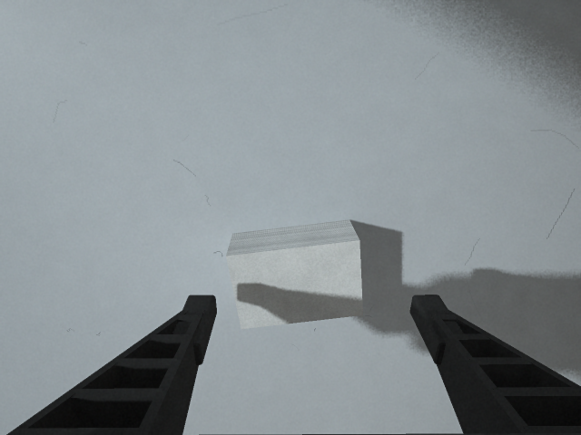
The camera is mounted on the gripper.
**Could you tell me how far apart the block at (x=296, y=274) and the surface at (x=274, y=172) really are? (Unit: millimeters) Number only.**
44

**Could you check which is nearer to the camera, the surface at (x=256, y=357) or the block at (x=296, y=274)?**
block at (x=296, y=274)

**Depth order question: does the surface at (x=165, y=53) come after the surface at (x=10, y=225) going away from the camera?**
nope

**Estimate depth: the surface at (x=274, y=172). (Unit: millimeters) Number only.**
151

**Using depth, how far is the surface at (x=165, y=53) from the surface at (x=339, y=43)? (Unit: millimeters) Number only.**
65

